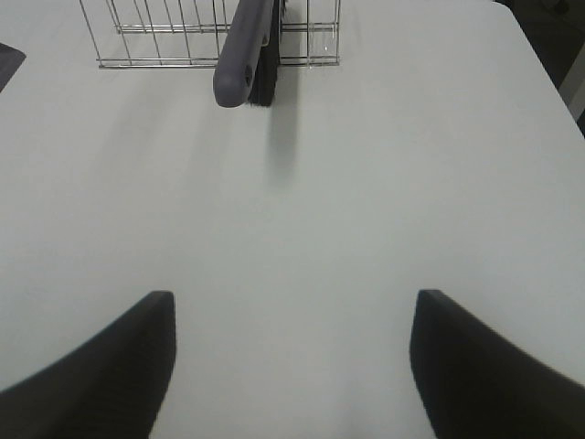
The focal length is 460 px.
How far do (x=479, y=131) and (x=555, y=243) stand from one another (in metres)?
0.146

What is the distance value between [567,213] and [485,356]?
400 mm

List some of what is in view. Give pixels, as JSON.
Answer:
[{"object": "wire rack", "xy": [184, 37]}]

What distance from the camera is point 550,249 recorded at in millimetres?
398

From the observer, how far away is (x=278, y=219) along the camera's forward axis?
420 mm

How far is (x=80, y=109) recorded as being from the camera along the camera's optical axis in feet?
1.694

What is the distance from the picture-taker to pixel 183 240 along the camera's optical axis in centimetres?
40.5

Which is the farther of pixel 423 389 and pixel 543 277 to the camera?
pixel 543 277

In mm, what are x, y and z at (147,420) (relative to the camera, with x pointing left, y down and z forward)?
(31, 47, 100)

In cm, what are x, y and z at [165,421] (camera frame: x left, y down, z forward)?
(8.7, 14.8, 31.5)

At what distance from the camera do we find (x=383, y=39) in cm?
60.1

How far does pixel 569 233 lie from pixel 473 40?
304 mm

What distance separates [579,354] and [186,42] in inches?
20.60

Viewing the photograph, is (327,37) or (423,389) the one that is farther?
(327,37)

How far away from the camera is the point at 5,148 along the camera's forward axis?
47.7 cm

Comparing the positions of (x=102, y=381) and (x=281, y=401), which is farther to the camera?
(x=281, y=401)

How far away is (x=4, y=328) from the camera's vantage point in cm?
35.7

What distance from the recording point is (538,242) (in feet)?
1.319
